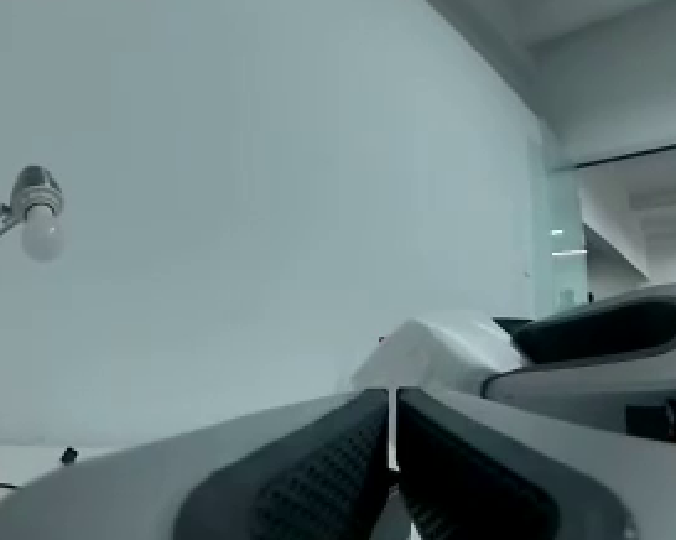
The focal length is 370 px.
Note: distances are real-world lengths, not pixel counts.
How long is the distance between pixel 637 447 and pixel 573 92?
10.195 feet

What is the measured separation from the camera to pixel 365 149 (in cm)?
107.3

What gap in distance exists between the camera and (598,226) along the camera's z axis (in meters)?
3.35

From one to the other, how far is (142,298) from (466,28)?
2.23 meters

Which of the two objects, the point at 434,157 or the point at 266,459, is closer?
the point at 266,459

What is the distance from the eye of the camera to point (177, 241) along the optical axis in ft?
2.40

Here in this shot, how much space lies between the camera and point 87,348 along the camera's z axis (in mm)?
623

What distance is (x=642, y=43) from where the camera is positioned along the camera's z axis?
1.89 metres

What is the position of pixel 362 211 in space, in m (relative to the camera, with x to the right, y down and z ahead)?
(0.069, -0.166, 1.059)

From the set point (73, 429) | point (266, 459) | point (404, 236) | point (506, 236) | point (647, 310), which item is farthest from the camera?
point (506, 236)

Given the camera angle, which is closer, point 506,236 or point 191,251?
point 191,251

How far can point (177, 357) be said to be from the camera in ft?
2.38

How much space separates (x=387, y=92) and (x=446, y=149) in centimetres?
36.2

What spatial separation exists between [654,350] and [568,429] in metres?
0.08

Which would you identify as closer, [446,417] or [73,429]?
[446,417]

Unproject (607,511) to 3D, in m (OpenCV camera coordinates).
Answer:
(0.041, 0.040, 0.046)

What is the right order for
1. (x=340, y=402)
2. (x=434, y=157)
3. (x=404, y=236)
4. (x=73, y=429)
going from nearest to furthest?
1. (x=340, y=402)
2. (x=73, y=429)
3. (x=404, y=236)
4. (x=434, y=157)

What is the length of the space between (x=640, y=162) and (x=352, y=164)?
8.592 ft

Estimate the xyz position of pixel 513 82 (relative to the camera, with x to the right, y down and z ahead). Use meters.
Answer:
(1.204, -1.280, 2.187)

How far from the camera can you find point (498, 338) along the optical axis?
0.19m

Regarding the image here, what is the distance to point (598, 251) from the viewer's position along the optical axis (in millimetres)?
3758

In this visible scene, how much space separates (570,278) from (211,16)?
236.2 centimetres

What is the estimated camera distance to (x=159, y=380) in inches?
27.66
